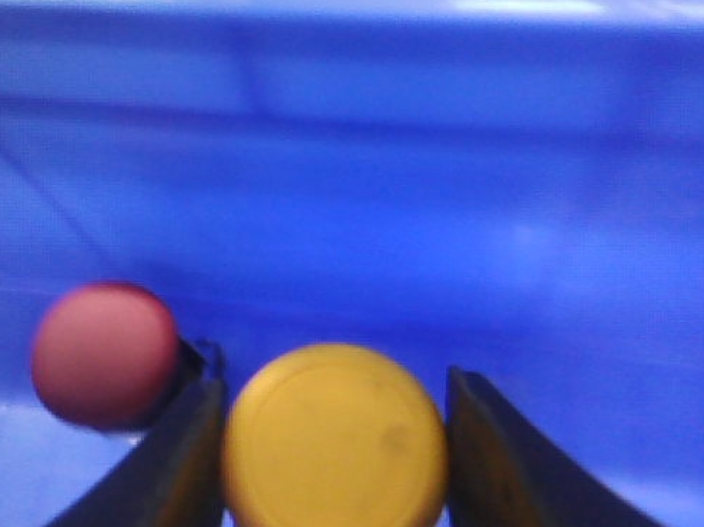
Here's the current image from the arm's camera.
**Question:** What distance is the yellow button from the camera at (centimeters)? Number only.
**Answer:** 10.9

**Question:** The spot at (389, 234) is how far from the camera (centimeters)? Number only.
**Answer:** 17.8

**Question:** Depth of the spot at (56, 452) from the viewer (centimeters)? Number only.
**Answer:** 24.0

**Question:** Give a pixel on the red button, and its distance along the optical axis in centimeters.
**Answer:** (103, 353), 17.8 centimeters

